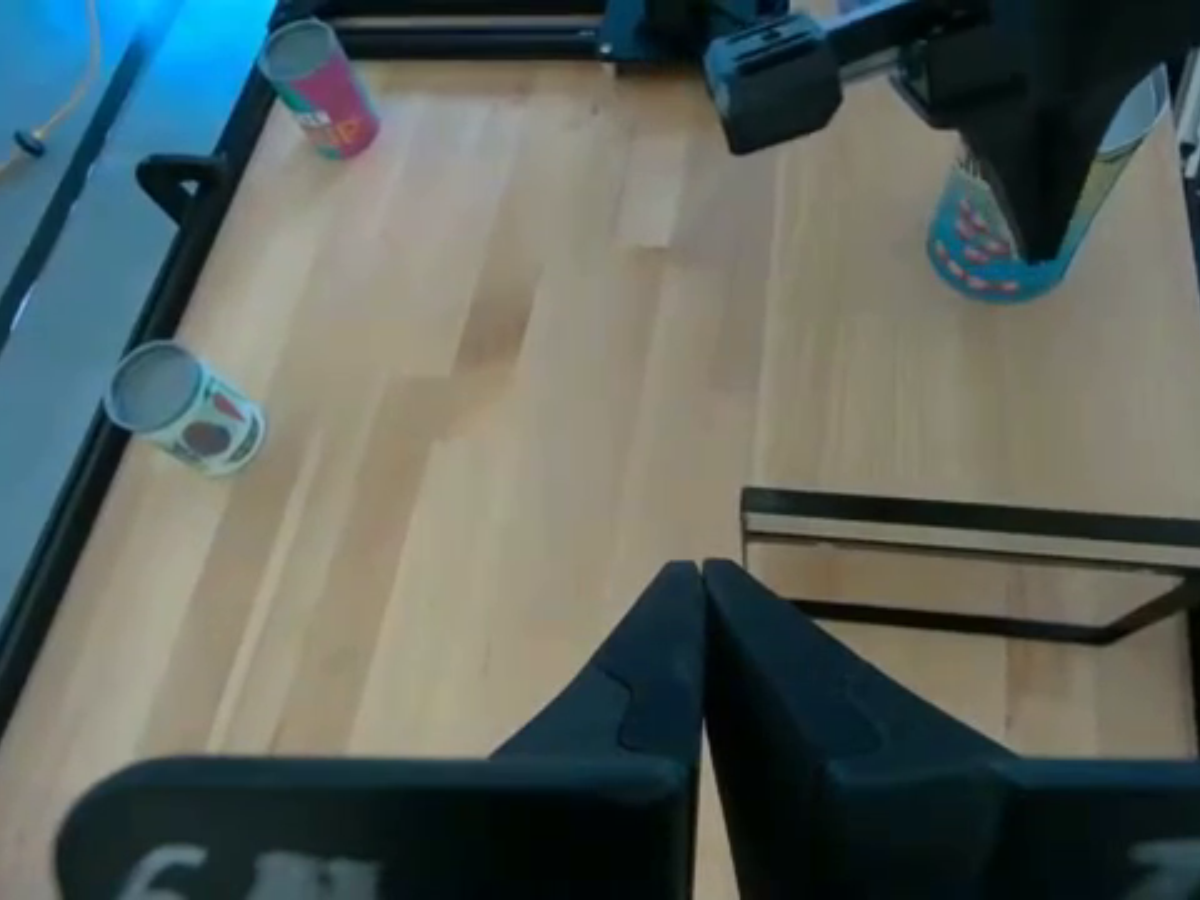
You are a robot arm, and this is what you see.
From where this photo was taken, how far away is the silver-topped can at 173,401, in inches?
20.5 inches
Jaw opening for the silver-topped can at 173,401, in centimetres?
6.1 centimetres
